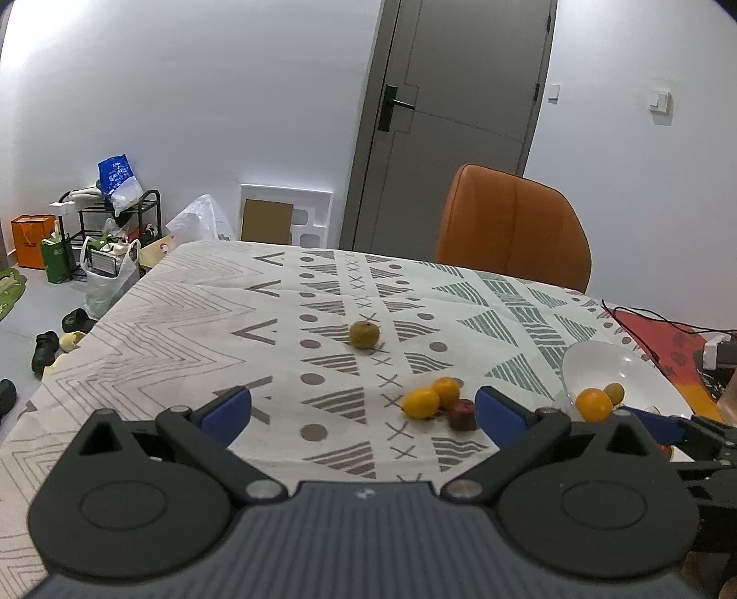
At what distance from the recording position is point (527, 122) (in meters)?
1.443

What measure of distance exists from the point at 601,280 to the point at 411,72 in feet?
3.990

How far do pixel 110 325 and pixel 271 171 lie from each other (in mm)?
1427

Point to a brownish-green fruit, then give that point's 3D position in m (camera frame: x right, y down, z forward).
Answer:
(364, 334), at (0.000, 0.024, 0.306)

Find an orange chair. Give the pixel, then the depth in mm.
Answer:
[514,226], 780 mm

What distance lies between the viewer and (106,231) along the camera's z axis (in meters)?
1.319

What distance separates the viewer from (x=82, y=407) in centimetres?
18.2

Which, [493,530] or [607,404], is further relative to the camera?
[607,404]

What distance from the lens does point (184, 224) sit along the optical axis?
1.364 metres

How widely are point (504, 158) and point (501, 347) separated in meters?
1.554

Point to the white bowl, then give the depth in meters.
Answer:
(599, 364), 0.316 meters

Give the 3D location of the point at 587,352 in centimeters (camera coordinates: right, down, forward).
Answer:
(24.2, 4.9, 31.5)

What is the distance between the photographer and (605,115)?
37.14 inches

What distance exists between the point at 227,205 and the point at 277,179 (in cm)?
28.8

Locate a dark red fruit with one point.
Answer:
[462,414]

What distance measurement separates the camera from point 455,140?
149.0 cm

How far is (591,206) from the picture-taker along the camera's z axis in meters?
1.094

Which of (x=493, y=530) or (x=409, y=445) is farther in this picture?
(x=409, y=445)

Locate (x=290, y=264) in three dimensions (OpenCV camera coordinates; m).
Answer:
(-0.096, -0.056, 0.438)

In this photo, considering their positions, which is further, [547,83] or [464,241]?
[547,83]

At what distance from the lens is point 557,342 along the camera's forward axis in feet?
1.255
